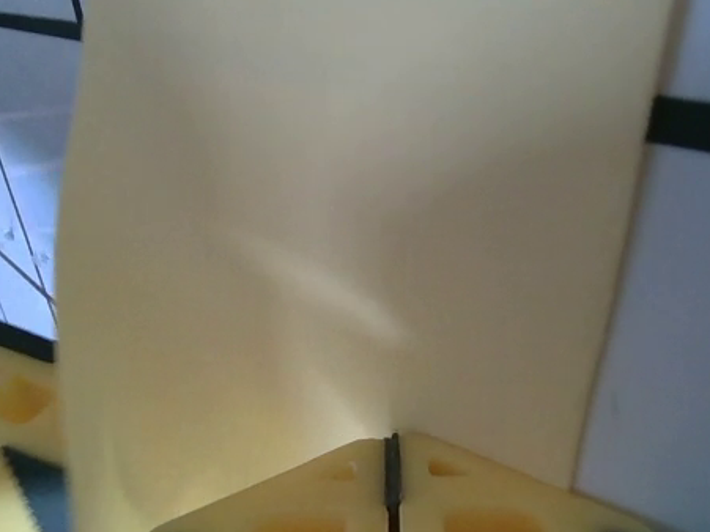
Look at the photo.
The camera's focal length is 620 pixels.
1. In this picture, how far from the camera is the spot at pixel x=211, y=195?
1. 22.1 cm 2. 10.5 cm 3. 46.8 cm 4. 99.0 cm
2
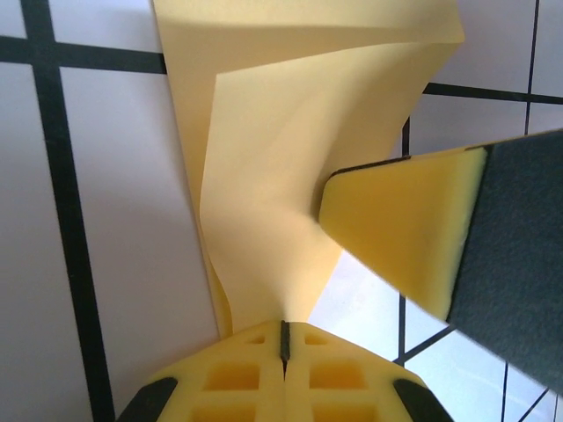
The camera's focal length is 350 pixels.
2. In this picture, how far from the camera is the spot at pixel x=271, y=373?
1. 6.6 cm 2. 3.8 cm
1
